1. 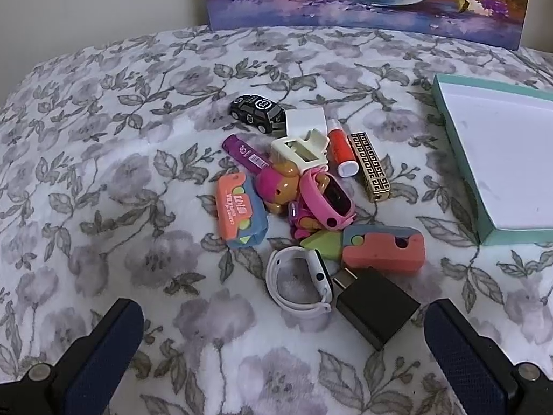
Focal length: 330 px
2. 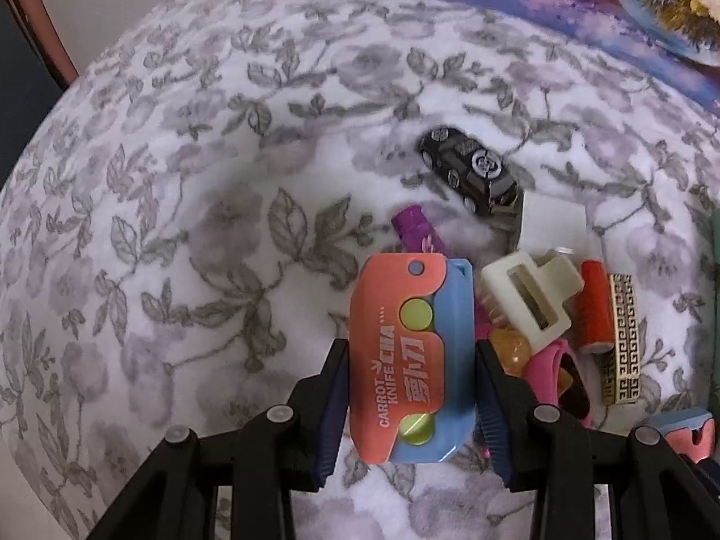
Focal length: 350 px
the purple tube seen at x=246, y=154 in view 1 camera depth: 0.34 metres
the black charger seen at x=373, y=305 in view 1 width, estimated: 0.04 metres
